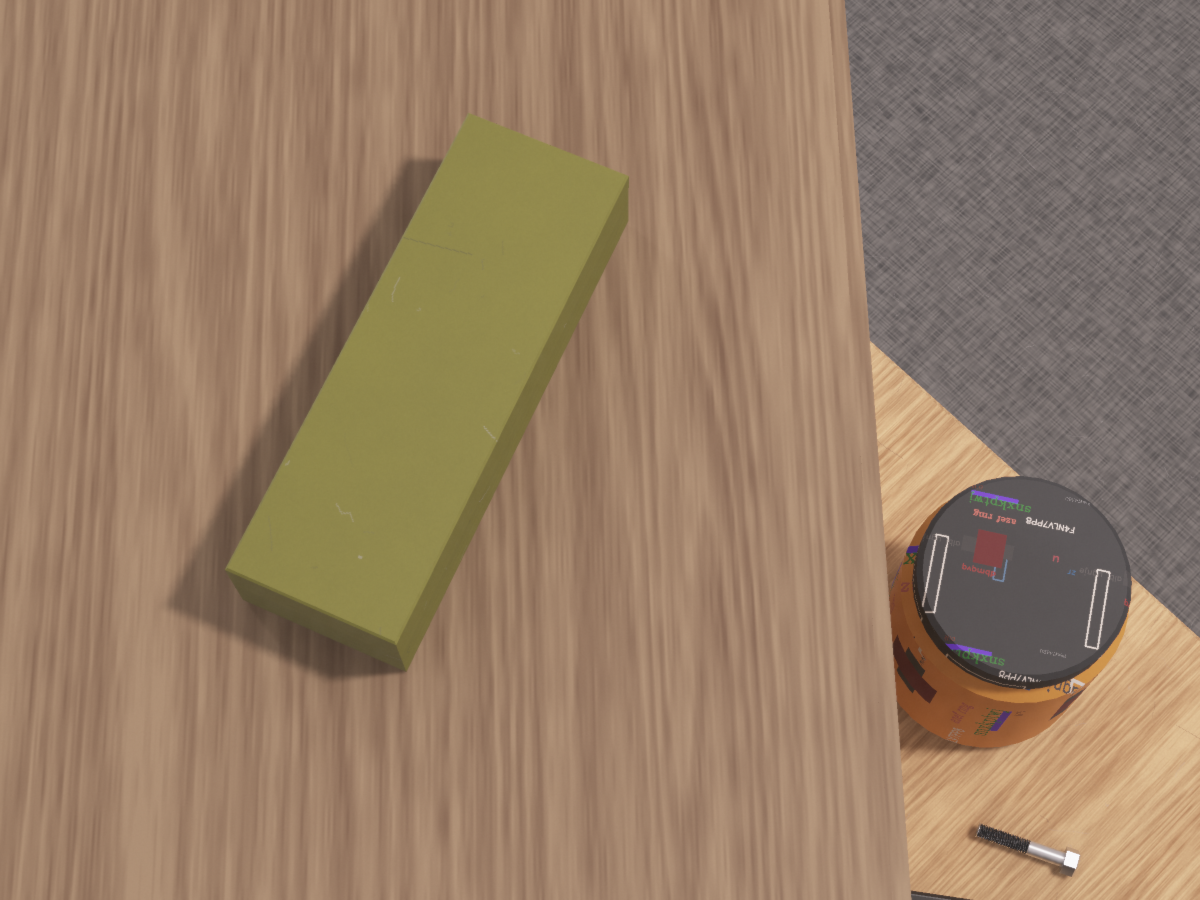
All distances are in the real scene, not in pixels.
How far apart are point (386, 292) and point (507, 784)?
0.362 feet

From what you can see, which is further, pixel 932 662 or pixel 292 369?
pixel 932 662

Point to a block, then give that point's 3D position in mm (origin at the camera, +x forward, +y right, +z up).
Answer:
(432, 392), at (446, -36, 12)

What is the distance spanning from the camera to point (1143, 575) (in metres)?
1.55

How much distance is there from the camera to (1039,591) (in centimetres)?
73.4

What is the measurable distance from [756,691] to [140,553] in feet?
0.46

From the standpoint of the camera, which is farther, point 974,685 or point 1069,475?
point 1069,475

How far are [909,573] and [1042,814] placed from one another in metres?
0.13

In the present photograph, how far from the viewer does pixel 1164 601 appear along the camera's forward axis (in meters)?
1.54

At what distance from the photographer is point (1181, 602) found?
60.83 inches

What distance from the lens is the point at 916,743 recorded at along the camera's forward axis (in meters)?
0.82

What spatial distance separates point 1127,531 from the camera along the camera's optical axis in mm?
1565

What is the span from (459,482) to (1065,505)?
0.36m

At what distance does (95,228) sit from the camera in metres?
0.49

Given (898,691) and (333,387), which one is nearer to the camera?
(333,387)

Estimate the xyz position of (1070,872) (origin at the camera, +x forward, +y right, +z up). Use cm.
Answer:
(79.3, 18.1, -16.2)

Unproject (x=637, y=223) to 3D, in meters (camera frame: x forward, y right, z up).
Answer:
(0.486, 0.009, 0.053)

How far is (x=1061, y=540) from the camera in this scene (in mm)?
741
